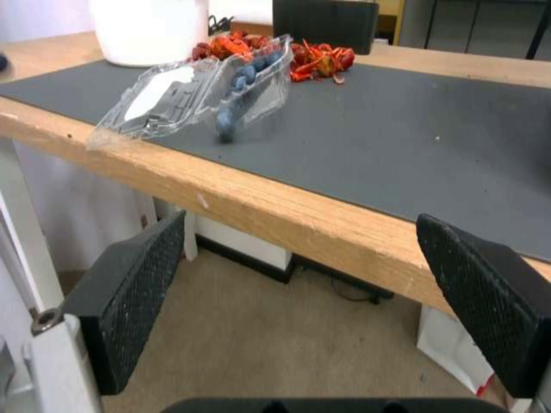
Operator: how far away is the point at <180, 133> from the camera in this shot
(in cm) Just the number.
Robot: 28.6
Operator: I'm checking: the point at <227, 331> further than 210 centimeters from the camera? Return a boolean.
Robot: false
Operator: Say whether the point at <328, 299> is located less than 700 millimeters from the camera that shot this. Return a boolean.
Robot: false
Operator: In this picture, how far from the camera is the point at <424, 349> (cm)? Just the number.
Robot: 98.7
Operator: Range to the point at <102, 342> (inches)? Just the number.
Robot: 2.6
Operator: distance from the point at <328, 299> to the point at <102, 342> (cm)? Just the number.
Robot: 114.0
